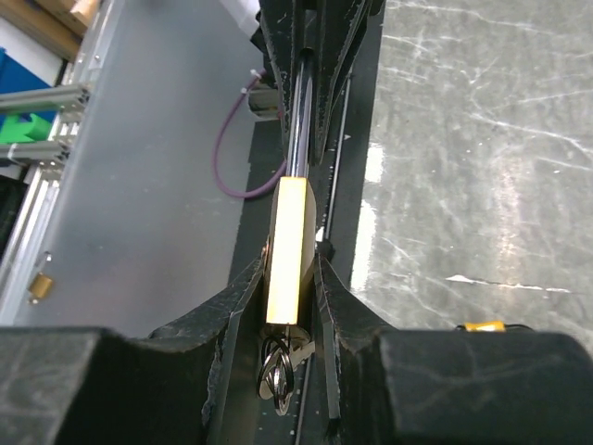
camera proximity point column 13, row 268 vs point column 419, row 77 - point column 419, row 77
camera range to point column 363, row 106 - 489 mm
camera-to-point column 147, row 255 distance - 526 mm
point column 408, row 126 observed depth - 453 mm
lens-to-point column 181, row 275 distance - 495 mm
camera range to point column 37, row 224 - 631 mm
